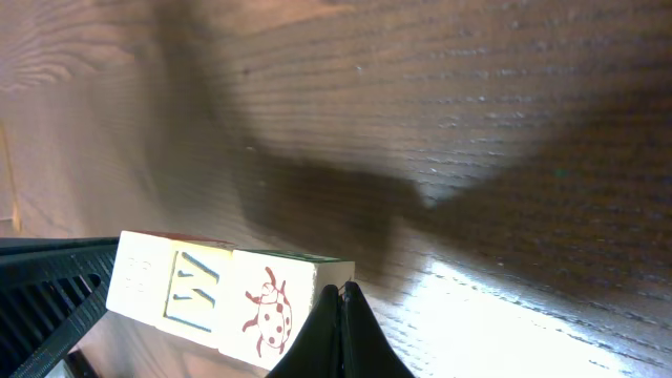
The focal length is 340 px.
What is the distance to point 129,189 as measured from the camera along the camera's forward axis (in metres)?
0.274

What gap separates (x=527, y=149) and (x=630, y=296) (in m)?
0.041

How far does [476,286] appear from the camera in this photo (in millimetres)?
101

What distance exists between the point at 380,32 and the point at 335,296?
83mm

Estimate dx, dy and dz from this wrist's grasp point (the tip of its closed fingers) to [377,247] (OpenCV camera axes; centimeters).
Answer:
(1.6, -1.3, 2.8)

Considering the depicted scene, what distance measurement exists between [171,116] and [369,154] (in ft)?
0.484

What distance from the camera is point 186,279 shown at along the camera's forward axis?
0.117 meters

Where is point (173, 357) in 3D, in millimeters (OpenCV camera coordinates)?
(-126, 135, 268)

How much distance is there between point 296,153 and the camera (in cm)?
14.3

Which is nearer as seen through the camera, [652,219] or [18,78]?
[652,219]

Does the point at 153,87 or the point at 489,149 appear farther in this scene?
the point at 153,87

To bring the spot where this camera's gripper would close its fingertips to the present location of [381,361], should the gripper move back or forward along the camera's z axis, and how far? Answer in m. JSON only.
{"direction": "back", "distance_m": 0.038}

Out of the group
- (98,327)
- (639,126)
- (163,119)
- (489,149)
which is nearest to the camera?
(639,126)

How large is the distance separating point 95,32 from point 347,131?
0.274 m

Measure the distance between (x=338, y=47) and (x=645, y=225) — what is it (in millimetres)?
100

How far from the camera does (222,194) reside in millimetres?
185

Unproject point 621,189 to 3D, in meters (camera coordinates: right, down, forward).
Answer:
(0.065, 0.000, 0.077)

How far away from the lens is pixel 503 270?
96 millimetres

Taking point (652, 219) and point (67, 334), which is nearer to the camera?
point (652, 219)

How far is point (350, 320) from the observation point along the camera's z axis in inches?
2.77

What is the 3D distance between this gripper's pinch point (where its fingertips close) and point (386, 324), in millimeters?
40

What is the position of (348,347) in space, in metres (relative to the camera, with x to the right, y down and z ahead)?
(0.003, 0.029, 0.062)

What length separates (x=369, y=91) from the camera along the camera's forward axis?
0.116 m

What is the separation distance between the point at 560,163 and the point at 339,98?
72 millimetres

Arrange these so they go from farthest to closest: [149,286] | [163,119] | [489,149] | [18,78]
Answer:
1. [18,78]
2. [163,119]
3. [149,286]
4. [489,149]

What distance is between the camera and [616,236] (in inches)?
3.08

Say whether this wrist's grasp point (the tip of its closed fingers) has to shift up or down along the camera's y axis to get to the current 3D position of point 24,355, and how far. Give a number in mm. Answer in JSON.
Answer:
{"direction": "down", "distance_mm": 29}
